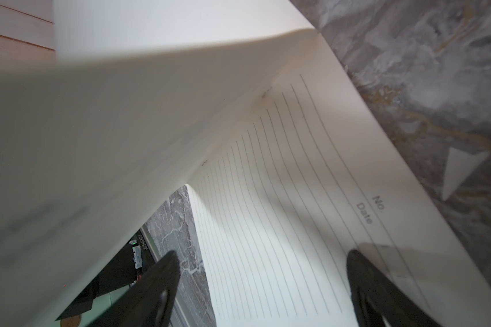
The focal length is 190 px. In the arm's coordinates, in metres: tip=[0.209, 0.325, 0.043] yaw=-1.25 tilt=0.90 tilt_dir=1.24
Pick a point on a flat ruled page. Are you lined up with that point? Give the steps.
Flat ruled page: pixel (284, 205)
Going straight down, the gripper lands at: (304, 242)
Offset right in the picture: about -0.016 m
Offset up in the picture: about 0.019 m
Picture right, in the arm's axes = (cos(yaw), sin(yaw)) = (cos(-1.25), sin(-1.25)) = (0.315, -0.949)
Picture up, in the arm's axes = (-sin(yaw), cos(yaw)) = (0.949, 0.315)
Move = offset right * picture right + offset up * picture up = -0.016 * (0.315, -0.949) + 0.019 * (0.949, 0.315) = (0.013, 0.021) m
Goal = tip + move = (0.209, 0.325) + (0.013, 0.021) = (0.222, 0.346) m
Length of the move = sqrt(0.013^2 + 0.021^2) = 0.025 m
Lined up (within 0.02 m)? 0.025 >= 0.02, so no
